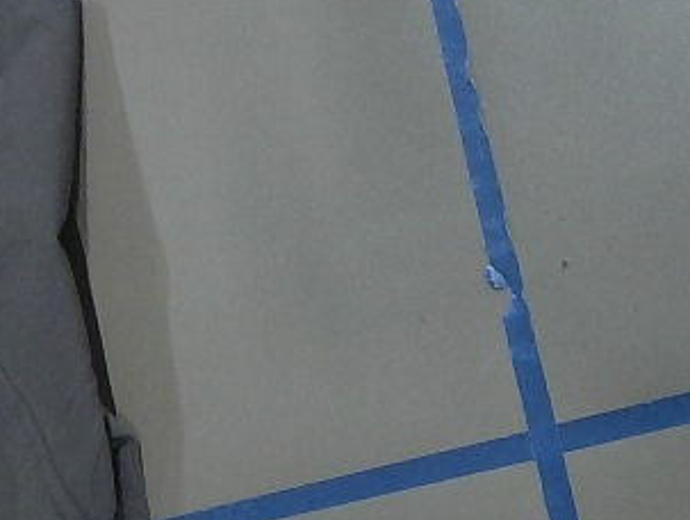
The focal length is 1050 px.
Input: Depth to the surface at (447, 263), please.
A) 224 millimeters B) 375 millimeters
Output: B) 375 millimeters
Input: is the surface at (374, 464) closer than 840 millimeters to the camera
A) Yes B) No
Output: A) Yes
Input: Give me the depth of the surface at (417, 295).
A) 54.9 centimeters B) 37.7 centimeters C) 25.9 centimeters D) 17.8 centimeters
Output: B) 37.7 centimeters
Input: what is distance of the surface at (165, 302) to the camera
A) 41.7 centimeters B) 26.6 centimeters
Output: A) 41.7 centimeters
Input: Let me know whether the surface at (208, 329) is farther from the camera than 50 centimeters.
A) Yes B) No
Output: B) No
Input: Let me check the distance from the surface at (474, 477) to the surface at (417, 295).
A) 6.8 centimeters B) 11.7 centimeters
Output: A) 6.8 centimeters
